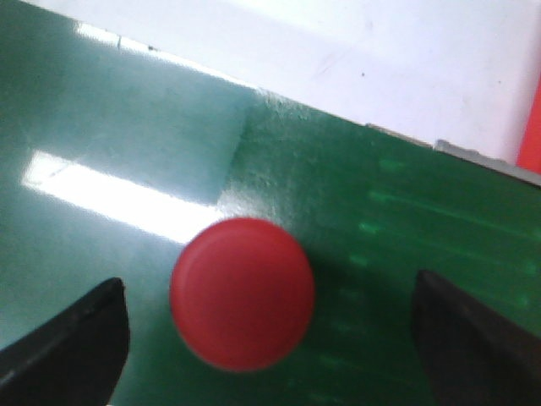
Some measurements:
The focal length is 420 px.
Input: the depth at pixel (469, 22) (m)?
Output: Roughly 0.281 metres from the viewpoint.
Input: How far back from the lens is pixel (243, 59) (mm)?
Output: Roughly 269 millimetres.
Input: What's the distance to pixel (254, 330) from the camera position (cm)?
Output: 12.4 centimetres or so.
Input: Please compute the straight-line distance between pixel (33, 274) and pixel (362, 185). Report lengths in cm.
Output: Approximately 14.7 centimetres.
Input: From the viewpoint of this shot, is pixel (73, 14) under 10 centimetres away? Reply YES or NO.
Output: NO
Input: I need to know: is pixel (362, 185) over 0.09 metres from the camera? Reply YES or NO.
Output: YES
